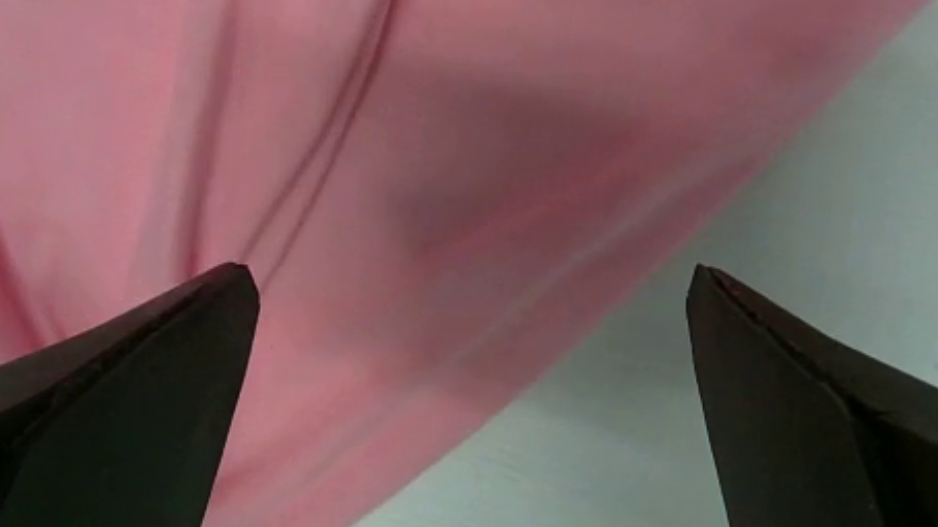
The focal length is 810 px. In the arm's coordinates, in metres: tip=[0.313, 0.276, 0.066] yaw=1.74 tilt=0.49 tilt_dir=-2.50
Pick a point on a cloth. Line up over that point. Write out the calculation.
Cloth: at (410, 3)
Going straight down, the gripper lands at: (532, 172)
Offset right in the image ≈ -0.029 m
Offset up in the image ≈ 0.039 m
Image right, in the arm's axes = (cos(yaw), sin(yaw)) = (cos(1.74), sin(1.74)) = (-0.168, 0.986)
Image up, in the arm's axes = (-sin(yaw), cos(yaw)) = (-0.986, -0.168)
Move = offset right × image right + offset up × image up = -0.029 × (-0.168, 0.986) + 0.039 × (-0.986, -0.168) = (-0.034, -0.035) m
New position = tip + move = (0.313, 0.276) + (-0.034, -0.035) = (0.279, 0.241) m
Length of the move = √((-0.034)² + (-0.035)²) = 0.049 m
Already lined up (within 0.02 m)? 0.049 ≥ 0.02, so no
